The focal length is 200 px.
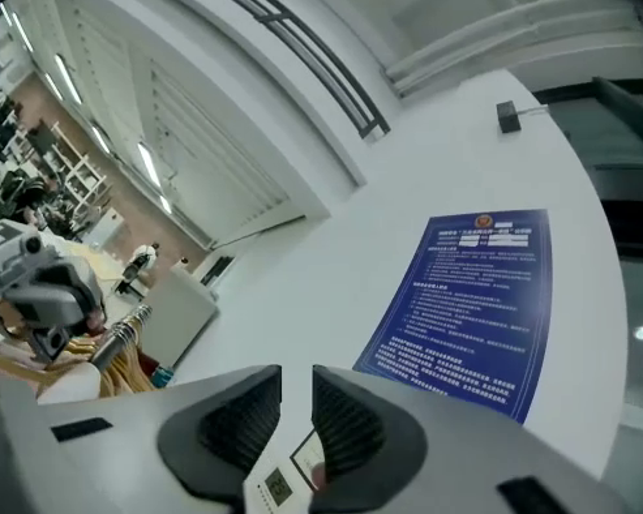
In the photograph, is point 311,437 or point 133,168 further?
point 133,168

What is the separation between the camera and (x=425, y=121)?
4.277 feet

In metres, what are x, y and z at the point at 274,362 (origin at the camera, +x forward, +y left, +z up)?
(0.529, 0.134, -0.312)

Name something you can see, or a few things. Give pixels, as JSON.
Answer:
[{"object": "blue notice sheet", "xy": [479, 292]}, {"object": "workroom", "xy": [33, 148]}, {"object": "white wall", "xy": [300, 234]}, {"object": "small dark fitting", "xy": [506, 116]}]

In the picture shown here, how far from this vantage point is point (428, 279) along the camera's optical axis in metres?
0.416

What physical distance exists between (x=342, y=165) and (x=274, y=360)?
44.29 inches

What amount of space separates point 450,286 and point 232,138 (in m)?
1.809

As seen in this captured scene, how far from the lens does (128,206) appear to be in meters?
4.341

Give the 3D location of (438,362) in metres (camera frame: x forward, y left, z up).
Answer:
(0.284, -0.199, -0.169)

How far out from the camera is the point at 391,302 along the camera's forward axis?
441mm

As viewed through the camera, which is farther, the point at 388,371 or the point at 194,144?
the point at 194,144

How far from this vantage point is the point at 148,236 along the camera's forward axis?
4.798 m

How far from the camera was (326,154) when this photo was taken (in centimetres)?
111.4

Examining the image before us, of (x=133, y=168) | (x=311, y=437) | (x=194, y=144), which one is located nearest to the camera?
(x=311, y=437)

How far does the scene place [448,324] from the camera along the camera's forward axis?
1.053 feet

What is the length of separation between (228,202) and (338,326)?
2.782m

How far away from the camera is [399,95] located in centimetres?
230.5

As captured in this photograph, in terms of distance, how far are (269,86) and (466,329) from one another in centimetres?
132.8
